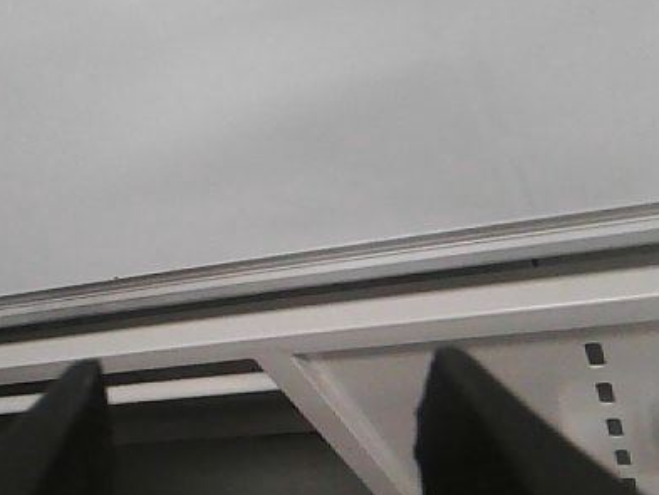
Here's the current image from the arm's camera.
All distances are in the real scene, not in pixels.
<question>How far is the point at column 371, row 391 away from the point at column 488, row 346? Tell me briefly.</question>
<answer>I'd say 7.5 centimeters.</answer>
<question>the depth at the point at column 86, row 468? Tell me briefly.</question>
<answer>Close to 9.8 centimeters.</answer>
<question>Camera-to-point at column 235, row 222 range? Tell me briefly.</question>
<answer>31.0 centimeters, roughly.</answer>
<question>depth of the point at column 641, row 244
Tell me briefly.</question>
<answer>29.7 centimeters, roughly.</answer>
